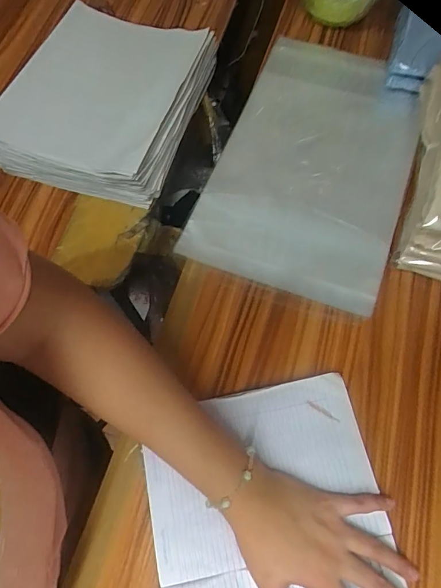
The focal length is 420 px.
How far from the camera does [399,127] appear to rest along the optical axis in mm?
535

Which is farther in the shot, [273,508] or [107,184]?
[107,184]

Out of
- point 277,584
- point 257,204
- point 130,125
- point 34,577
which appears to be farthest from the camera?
point 130,125

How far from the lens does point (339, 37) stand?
641 mm

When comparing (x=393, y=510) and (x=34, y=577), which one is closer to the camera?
(x=34, y=577)

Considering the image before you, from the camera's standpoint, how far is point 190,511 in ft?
1.209

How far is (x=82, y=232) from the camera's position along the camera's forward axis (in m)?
0.504

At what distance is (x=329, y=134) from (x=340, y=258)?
0.173 m

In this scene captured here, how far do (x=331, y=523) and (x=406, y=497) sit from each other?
8.2 centimetres

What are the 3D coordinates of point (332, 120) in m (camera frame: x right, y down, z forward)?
(0.145, -0.223, 0.538)

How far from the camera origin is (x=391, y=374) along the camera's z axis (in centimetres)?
41.8

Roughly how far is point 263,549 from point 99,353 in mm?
203

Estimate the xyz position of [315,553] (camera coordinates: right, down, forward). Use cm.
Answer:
(7.5, 20.4, 32.9)

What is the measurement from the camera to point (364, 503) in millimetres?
356

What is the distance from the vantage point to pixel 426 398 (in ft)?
1.340

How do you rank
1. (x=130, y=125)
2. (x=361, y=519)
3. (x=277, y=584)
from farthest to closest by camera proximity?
1. (x=130, y=125)
2. (x=361, y=519)
3. (x=277, y=584)

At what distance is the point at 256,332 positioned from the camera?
443mm

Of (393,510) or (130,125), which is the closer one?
(393,510)

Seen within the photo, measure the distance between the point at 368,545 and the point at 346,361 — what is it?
0.529 feet

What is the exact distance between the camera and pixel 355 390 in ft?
1.365

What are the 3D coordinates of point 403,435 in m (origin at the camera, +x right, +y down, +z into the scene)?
(0.174, 0.134, 0.395)

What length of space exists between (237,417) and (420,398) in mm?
181

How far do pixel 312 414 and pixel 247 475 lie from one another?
10.0 cm
